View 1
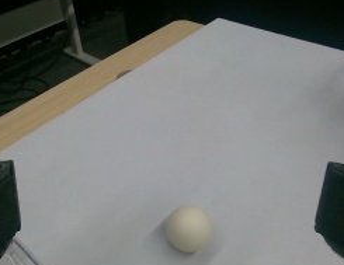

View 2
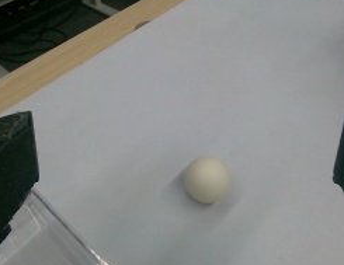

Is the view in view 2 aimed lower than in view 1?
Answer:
yes
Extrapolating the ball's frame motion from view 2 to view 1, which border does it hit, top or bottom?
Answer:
bottom
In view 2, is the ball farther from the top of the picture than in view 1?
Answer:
no
